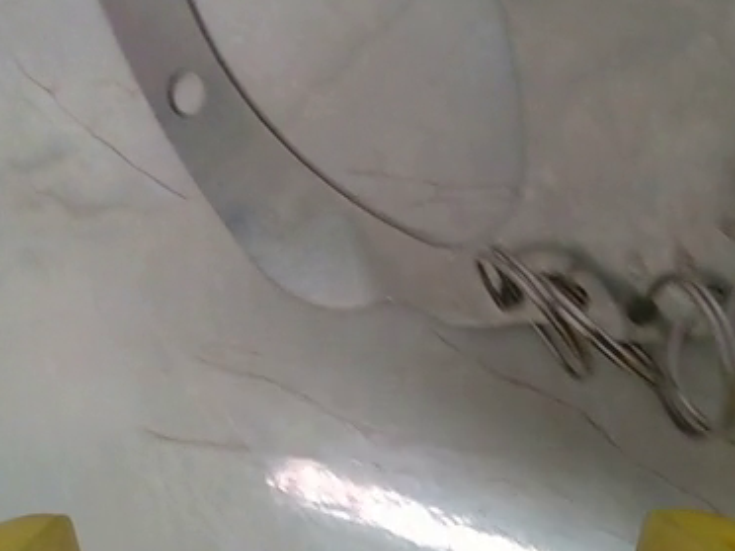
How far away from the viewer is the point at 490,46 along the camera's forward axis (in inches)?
4.82

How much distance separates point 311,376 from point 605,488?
53mm

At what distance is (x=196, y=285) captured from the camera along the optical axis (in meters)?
0.152

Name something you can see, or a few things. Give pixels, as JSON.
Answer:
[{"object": "band", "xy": [166, 30]}]

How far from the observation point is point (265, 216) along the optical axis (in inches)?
5.66

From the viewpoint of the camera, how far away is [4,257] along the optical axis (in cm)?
17.7

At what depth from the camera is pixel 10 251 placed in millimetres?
176

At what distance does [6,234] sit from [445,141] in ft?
0.357

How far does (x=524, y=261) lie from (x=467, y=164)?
1.8 cm

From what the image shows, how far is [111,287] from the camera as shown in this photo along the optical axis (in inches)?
6.39

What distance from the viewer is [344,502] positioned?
0.458ft

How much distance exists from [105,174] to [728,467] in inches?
4.99

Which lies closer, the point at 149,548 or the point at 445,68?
the point at 445,68

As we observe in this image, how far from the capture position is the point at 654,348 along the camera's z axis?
0.114 m

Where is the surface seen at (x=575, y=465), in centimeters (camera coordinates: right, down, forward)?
(3.2, 2.9, 12.0)

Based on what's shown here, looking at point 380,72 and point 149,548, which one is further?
point 149,548

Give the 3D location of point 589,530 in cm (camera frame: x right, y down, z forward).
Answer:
(3.4, 3.9, 12.0)

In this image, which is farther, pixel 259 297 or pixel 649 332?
pixel 259 297
